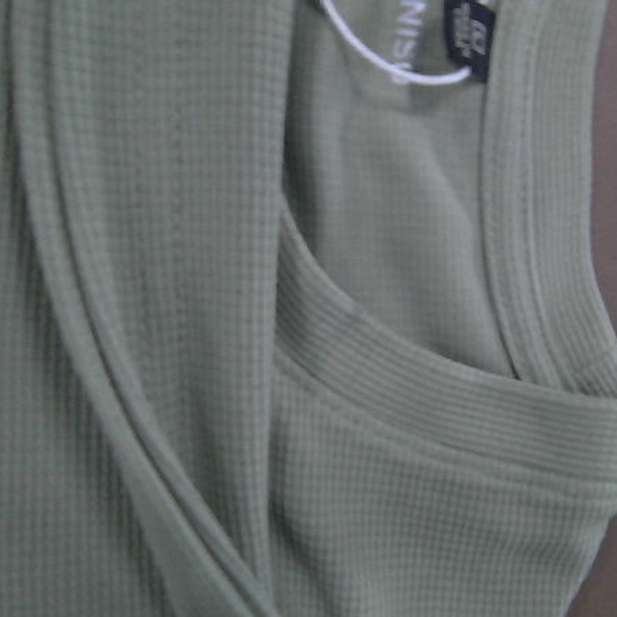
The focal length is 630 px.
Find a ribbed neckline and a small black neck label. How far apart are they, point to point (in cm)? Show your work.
Ribbed neckline: pixel (580, 415), depth ≈ 14.5 cm
Small black neck label: pixel (474, 44), depth ≈ 13.7 cm
Difference in the image plane ≈ 8.6 cm
Depth difference = 14.5 - 13.7 = 0.8 cm
Straight-line distance = √(difference in the image plane² + depth difference²) = √(8.6² + 0.8²) = 8.6 cm
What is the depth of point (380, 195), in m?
0.135
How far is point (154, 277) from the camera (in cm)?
13.7
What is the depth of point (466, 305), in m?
0.140
